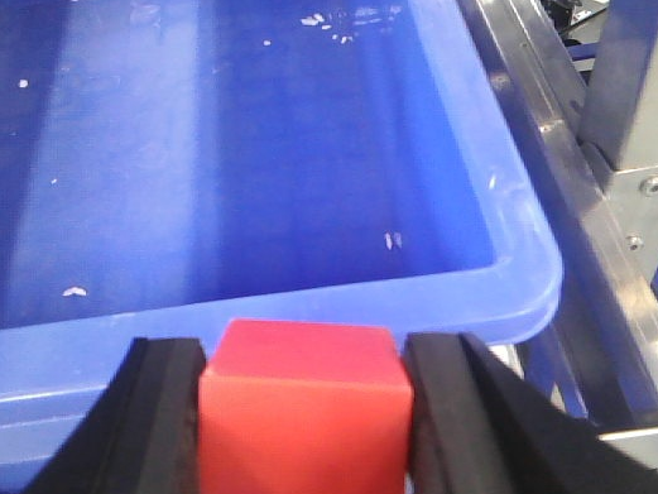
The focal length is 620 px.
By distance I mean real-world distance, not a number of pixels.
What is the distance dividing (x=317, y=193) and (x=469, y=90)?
201mm

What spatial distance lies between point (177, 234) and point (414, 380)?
0.32 m

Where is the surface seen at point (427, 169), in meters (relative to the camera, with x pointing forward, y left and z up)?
(0.272, -0.043, 0.034)

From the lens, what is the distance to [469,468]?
0.08 metres

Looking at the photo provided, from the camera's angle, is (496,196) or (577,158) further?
(577,158)

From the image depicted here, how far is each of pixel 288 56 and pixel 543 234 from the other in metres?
0.35

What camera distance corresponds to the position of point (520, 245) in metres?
0.18

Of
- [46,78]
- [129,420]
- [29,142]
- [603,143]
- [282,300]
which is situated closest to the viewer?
[129,420]

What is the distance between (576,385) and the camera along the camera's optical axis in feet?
1.23

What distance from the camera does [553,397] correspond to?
38.0cm

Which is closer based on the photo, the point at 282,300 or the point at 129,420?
the point at 129,420

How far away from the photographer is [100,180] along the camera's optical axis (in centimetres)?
43.0

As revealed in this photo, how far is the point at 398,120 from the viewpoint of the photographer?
34.5 centimetres

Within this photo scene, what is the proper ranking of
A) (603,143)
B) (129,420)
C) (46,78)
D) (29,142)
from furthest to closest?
(46,78), (29,142), (603,143), (129,420)

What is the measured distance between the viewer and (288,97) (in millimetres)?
462

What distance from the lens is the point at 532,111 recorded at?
414 mm

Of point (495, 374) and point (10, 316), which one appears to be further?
point (10, 316)

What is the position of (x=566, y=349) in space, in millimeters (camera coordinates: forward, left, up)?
(381, -139, -60)

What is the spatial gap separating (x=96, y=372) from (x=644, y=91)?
289 millimetres

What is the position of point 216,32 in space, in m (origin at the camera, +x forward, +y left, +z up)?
(0.514, 0.094, 0.181)

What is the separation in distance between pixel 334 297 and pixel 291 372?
0.256 ft

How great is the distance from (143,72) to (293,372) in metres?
0.45

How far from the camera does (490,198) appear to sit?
19.1 cm
